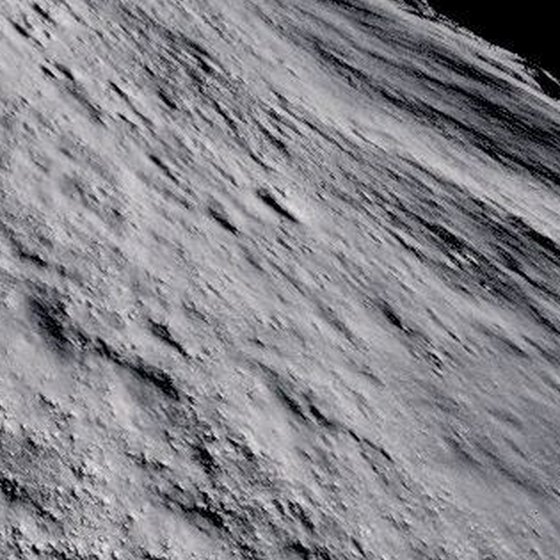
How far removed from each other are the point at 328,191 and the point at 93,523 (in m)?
16.0

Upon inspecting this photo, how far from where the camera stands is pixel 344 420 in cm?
1004

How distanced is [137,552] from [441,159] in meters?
33.0

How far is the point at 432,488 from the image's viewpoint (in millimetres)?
9891

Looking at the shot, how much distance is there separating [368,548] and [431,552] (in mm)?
1282

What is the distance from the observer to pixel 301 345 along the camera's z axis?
11.3 m

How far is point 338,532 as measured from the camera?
7.80 m

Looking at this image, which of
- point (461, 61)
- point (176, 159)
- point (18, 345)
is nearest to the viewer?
point (18, 345)

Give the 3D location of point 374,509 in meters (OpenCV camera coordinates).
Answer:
(1.44, 3.55, 8.60)

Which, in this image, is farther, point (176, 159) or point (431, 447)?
point (176, 159)

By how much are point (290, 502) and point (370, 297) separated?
26.4ft

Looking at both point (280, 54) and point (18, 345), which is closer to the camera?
point (18, 345)

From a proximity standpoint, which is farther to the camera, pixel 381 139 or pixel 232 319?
pixel 381 139

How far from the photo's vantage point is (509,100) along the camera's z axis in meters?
65.9

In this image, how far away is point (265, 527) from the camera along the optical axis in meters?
7.17

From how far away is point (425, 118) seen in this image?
43.8 metres

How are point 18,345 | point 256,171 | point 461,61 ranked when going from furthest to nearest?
point 461,61, point 256,171, point 18,345

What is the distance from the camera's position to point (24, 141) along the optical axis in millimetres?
11395

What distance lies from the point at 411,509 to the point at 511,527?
2.36m

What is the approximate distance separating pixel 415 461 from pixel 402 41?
72.9 metres

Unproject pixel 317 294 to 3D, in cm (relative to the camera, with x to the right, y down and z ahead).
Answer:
(84, 39, 1352)

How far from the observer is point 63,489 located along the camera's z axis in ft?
19.6

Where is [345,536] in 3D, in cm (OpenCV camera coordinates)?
(92, 363, 782)
